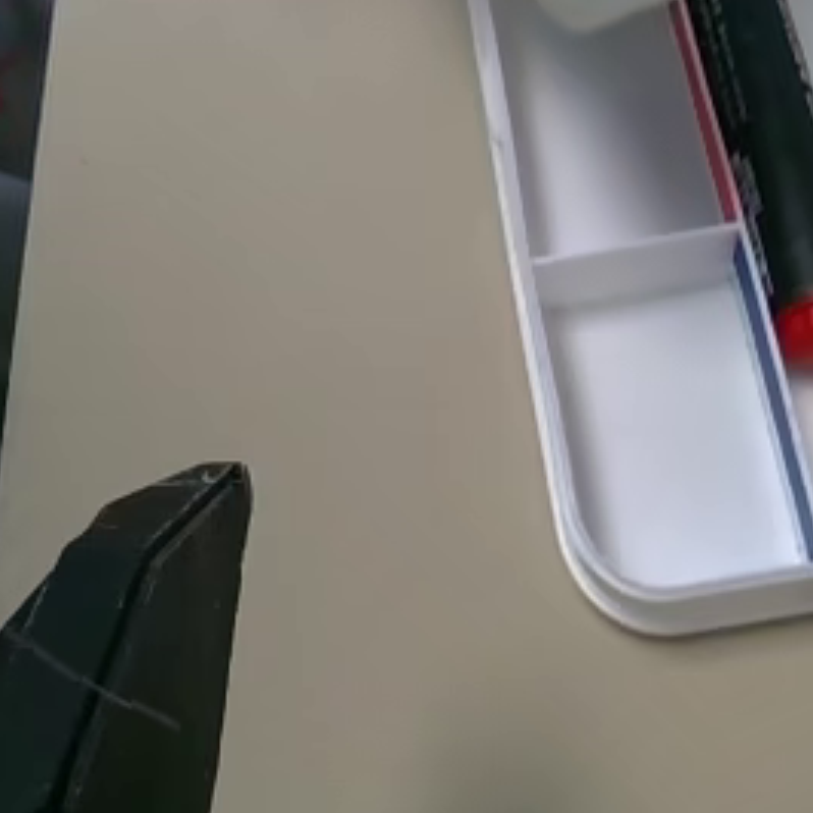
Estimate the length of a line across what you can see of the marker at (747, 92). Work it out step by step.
Actual size ≈ 1.7 cm
Edge pixels: (713, 102), (807, 75)
Size in pixels = √((807 - 713)² + (102 - 75)²) = 98 px
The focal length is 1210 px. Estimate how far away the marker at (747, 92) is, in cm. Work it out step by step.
Distance from the camera = focal length · actual size / size in pixels = 1210 · 1.7 / 98 = 21.0 cm
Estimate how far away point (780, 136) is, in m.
0.209
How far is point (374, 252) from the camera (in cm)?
22.7
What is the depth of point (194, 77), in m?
0.250
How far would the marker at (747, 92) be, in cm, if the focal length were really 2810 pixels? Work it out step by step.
Distance from the camera = focal length · actual size / size in pixels = 2810 · 1.7 / 98 = 48.7 cm
